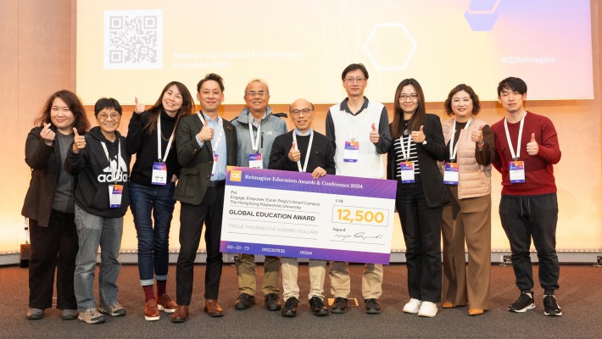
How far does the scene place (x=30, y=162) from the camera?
3.45 metres

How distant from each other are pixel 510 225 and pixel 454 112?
36.7 inches

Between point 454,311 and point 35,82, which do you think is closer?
point 454,311

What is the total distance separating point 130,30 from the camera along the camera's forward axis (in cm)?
575

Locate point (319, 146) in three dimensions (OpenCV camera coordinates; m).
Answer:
(0.13, -0.16, 3.72)

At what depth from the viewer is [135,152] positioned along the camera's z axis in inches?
147

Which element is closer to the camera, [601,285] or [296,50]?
[601,285]

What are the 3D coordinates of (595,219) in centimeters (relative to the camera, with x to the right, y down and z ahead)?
(331, 56, 594)

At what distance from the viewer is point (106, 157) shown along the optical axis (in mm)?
3570

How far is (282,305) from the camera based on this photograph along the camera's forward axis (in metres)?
3.99

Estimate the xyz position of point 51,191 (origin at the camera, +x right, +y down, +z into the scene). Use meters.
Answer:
(-1.67, 0.15, 3.54)

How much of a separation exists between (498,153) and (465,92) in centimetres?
54

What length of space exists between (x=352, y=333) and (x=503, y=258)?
3276 millimetres

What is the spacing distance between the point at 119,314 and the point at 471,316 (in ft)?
8.03

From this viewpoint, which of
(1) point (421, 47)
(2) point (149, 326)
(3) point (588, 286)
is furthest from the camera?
(1) point (421, 47)

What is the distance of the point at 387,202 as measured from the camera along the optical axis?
12.0 feet

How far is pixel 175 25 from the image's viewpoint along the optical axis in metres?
5.74

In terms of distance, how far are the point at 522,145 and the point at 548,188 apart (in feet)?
1.16

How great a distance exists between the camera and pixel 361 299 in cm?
420

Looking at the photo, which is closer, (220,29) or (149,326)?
(149,326)

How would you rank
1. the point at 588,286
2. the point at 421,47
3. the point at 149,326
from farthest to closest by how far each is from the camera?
the point at 421,47
the point at 588,286
the point at 149,326

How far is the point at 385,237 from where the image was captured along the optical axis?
3.67m

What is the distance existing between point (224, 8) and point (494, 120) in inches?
128
